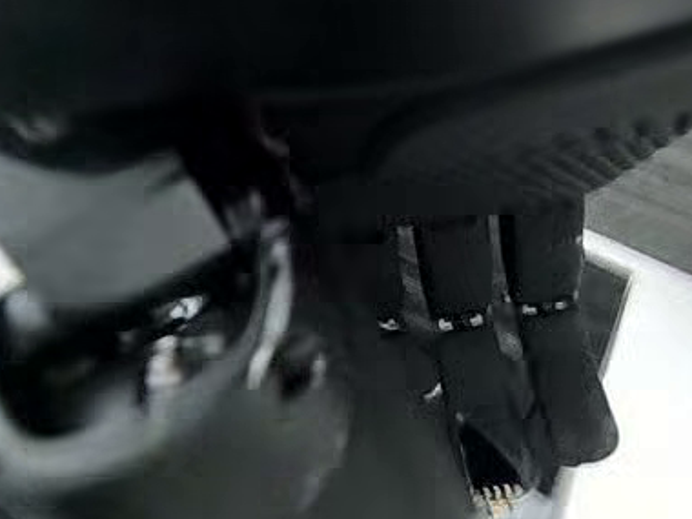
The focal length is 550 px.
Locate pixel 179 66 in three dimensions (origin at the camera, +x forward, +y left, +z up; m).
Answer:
(0.049, 0.014, 0.016)

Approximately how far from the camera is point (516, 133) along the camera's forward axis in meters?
0.063

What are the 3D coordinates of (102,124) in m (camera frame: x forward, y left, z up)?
(0.054, 0.023, 0.013)

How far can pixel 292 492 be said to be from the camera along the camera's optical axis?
0.062 meters

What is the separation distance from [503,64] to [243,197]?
0.029 m

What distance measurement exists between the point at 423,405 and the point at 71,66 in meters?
0.065

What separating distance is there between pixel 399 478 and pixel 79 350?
4.3 cm

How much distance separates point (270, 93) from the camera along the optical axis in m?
0.052

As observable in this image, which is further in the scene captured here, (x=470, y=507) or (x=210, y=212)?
(x=470, y=507)

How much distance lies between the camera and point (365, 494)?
0.229 ft

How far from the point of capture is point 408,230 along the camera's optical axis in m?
0.139

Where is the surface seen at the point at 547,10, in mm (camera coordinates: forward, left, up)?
(48, -17, 21)

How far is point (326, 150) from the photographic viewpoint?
2.50 inches

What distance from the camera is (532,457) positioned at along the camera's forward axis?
112 mm

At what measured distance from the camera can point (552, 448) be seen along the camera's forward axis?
11.2cm

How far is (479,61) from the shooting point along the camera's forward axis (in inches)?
1.99

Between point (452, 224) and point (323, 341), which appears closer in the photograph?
point (323, 341)

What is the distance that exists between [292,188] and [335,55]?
18 millimetres

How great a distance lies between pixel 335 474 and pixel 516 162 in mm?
44

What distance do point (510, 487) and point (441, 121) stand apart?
0.081 metres

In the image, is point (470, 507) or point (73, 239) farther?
point (470, 507)
